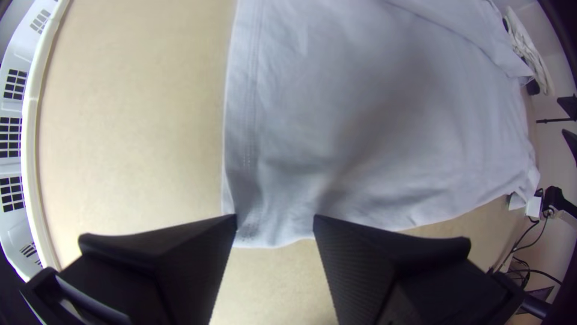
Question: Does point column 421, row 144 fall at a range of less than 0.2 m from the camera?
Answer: Yes.

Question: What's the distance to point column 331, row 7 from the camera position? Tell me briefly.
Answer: It's 0.127 m away.

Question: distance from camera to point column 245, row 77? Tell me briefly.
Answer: The camera is 0.123 m from point column 245, row 77.

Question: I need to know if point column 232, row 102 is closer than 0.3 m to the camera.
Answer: Yes.

